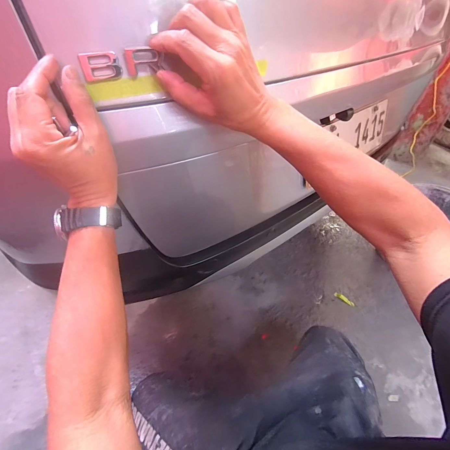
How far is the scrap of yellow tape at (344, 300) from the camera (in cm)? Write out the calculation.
Edges: (334, 293), (354, 306)
Real span ~ 10.3 cm
Span in pixels = sqrt((354 - 334)**2 + (306 - 293)**2) = 24 px
Focal length ~ 240 px
Depth = focal length * real span / span in pixels = 240 * 10.3 / 24 = 103.0 cm
